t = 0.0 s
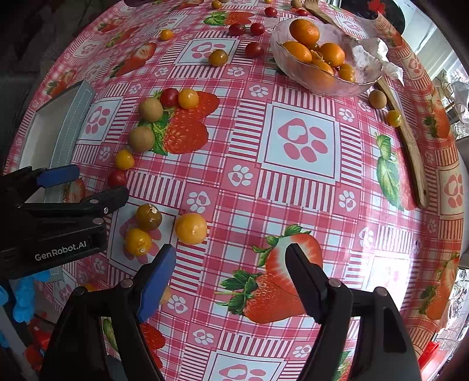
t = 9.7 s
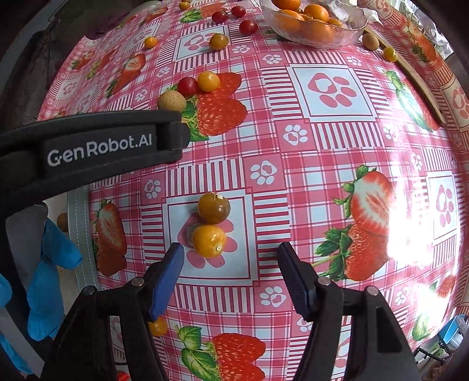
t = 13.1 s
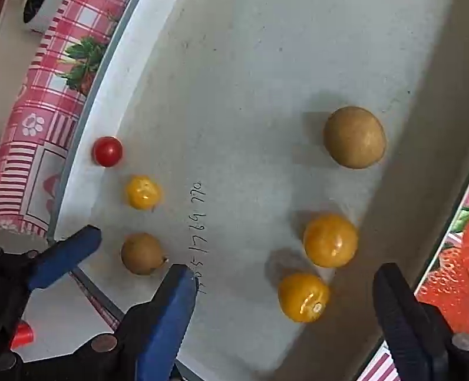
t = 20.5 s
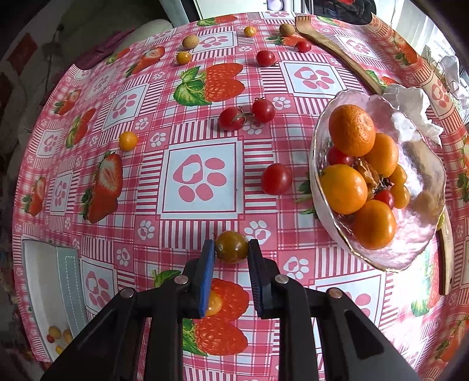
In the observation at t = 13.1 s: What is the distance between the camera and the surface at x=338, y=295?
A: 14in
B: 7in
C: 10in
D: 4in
B
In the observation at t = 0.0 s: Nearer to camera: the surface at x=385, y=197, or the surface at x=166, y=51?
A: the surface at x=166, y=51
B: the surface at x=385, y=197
B
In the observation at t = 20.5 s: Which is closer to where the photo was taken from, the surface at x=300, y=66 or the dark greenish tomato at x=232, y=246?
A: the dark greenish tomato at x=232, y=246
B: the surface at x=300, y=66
A
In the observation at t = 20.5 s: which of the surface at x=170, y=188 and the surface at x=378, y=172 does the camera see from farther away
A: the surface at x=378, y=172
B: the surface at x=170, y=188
B
